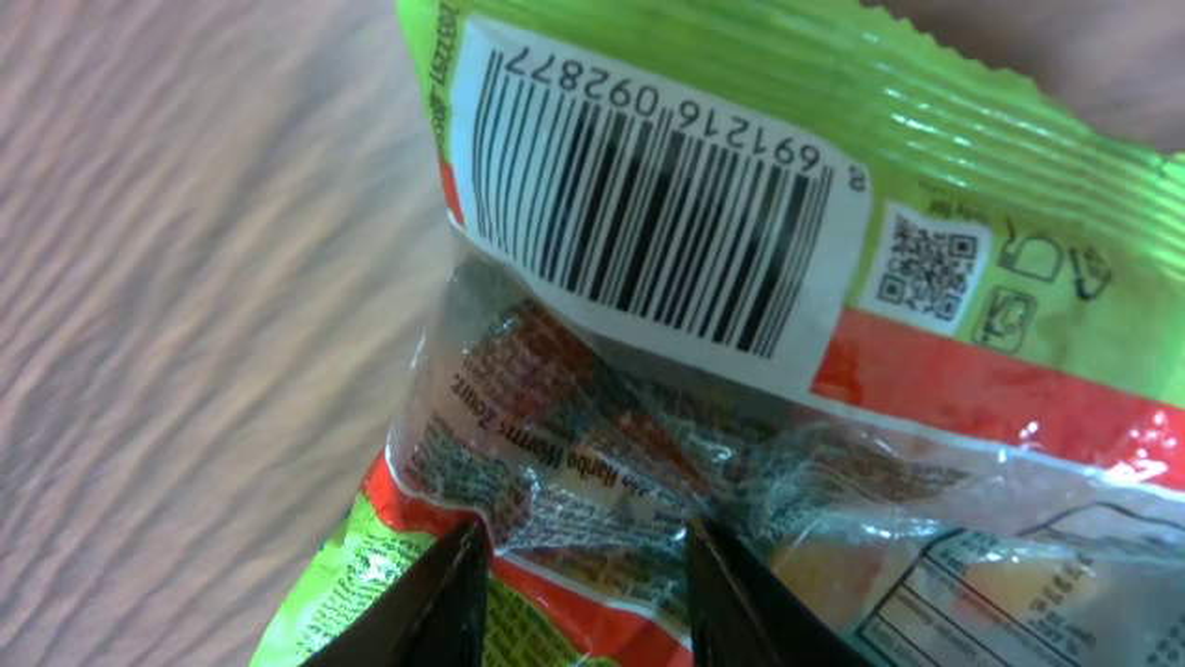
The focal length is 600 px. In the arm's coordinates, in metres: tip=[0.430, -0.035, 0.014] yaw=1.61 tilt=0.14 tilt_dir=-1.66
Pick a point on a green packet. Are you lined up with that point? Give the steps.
Green packet: pixel (837, 238)
Spot straight below the gripper: (586, 550)
Error right in the image ≈ 0.033 m
Error up in the image ≈ 0.050 m
Image right, in the arm's axes = (cos(yaw), sin(yaw)) = (cos(1.61), sin(1.61)) = (-0.039, 0.999)
Image up, in the arm's axes = (-sin(yaw), cos(yaw)) = (-0.999, -0.039)
Move = error right · image right + error up · image up = 0.033 · (-0.039, 0.999) + 0.050 · (-0.999, -0.039) = (-0.051, 0.031) m
Target = tip + move = (0.430, -0.035) + (-0.051, 0.031) = (0.379, -0.004) m
Length of the move = √((-0.051)² + 0.031²) = 0.060 m
Lined up (within 0.02 m)? 0.060 ≥ 0.02, so no
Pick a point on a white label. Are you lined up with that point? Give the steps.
White label: pixel (673, 212)
Spot straight below the gripper: (586, 550)
Error right in the image ≈ 0.011 m
Error up in the image ≈ 0.053 m
Image right, in the arm's axes = (cos(yaw), sin(yaw)) = (cos(1.61), sin(1.61)) = (-0.039, 0.999)
Image up, in the arm's axes = (-sin(yaw), cos(yaw)) = (-0.999, -0.039)
Move = error right · image right + error up · image up = 0.011 · (-0.039, 0.999) + 0.053 · (-0.999, -0.039) = (-0.053, 0.009) m
Target = tip + move = (0.430, -0.035) + (-0.053, 0.009) = (0.377, -0.026) m
Length of the move = √((-0.053)² + 0.009²) = 0.054 m
Lined up (within 0.02 m)? 0.054 ≥ 0.02, so no
